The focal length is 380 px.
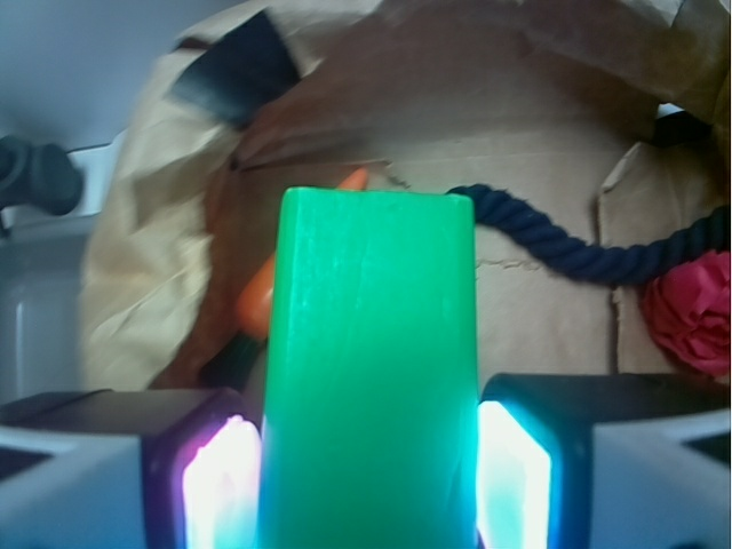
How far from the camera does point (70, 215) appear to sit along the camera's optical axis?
0.246m

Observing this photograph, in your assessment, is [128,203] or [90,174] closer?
[128,203]

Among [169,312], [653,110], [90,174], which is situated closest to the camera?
[169,312]

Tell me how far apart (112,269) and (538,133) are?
208 mm

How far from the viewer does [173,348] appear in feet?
0.284

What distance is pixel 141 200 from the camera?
98mm

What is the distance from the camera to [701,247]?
14.7 centimetres

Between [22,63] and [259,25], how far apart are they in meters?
0.169

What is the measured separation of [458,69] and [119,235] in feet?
0.544

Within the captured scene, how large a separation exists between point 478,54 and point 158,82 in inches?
5.65

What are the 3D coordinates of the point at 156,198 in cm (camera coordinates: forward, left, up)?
(10.0, 5.2, 2.2)

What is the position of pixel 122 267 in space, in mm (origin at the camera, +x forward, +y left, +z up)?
(105, 64, 4)

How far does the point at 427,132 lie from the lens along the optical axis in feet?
0.657

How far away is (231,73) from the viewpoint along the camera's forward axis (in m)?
0.106

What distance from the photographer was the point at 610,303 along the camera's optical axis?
0.181 meters

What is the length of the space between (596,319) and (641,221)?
56 millimetres

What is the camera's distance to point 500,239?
0.625 ft

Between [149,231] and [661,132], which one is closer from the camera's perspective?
[149,231]

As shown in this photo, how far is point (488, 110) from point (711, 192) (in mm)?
121

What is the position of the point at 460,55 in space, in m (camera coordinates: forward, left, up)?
(0.171, -0.053, 0.105)

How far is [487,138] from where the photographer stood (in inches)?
7.85

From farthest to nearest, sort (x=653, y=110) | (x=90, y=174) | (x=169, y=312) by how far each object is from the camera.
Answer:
(x=90, y=174), (x=653, y=110), (x=169, y=312)
